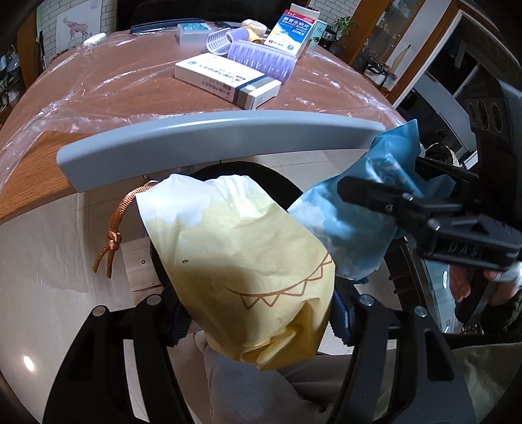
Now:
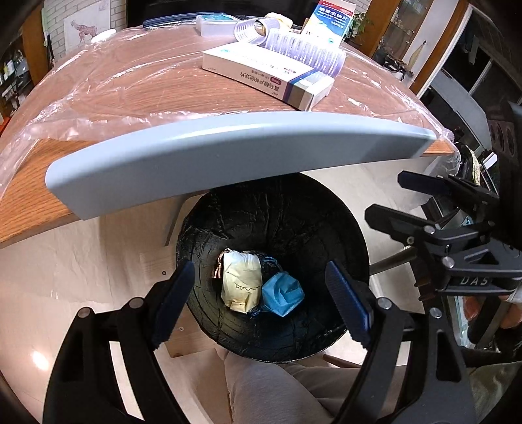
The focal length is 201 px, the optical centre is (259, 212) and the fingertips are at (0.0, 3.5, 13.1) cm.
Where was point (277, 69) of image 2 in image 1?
[229, 78]
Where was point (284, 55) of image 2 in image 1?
[241, 64]
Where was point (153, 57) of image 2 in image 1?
[137, 66]
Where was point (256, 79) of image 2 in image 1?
[213, 86]
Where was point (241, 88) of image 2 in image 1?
[202, 93]
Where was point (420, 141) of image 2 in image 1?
[363, 131]
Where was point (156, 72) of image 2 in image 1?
[138, 80]
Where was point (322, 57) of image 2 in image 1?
[274, 64]
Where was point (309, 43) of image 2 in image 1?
[264, 52]
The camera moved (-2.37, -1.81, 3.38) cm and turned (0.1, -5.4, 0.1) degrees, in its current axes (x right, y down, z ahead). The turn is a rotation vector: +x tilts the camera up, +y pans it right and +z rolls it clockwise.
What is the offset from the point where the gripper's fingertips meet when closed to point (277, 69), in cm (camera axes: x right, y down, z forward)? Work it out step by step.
In image 1: (229, 78)
Lens distortion: too large to triangulate
Estimated depth ≈ 10.9 cm
Right of the camera ≈ 1.2 cm
Down from the camera ≈ -9.6 cm
From the fingertips = (right, down, depth) − fingertips = (1.2, -9.6, 10.9) − (0.0, 3.5, 13.1) = (1.2, -13.1, -2.2) cm
Between the fingers? no
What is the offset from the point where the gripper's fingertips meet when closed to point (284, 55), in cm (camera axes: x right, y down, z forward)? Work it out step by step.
In image 1: (241, 64)
Lens distortion: too large to triangulate
Estimated depth ≈ 12.7 cm
Right of the camera ≈ 2.1 cm
Down from the camera ≈ -13.0 cm
From the fingertips = (right, down, depth) − fingertips = (2.1, -13.0, 12.7) − (0.0, 3.5, 13.1) = (2.1, -16.5, -0.4) cm
Between the fingers? no
